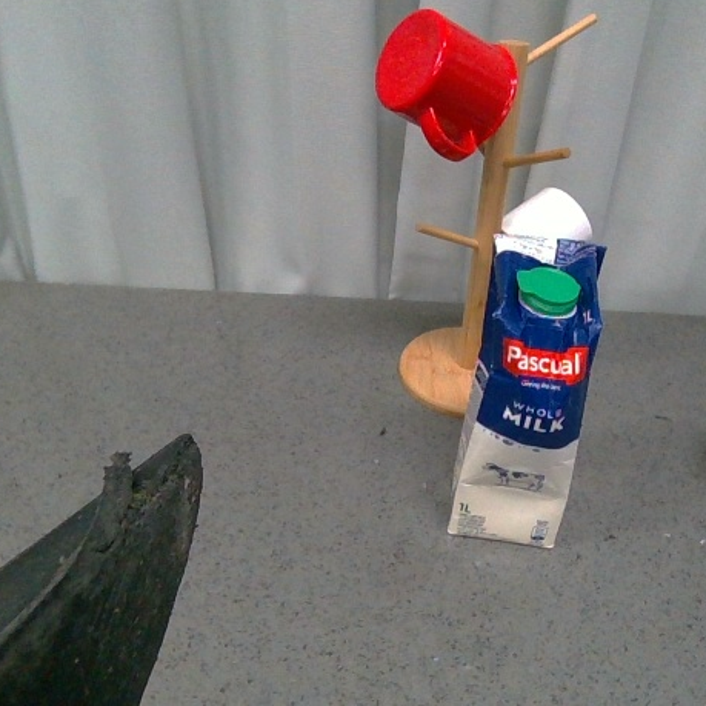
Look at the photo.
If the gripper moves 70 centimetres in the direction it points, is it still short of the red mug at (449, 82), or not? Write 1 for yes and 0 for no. 0
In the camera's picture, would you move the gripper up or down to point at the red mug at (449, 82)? up
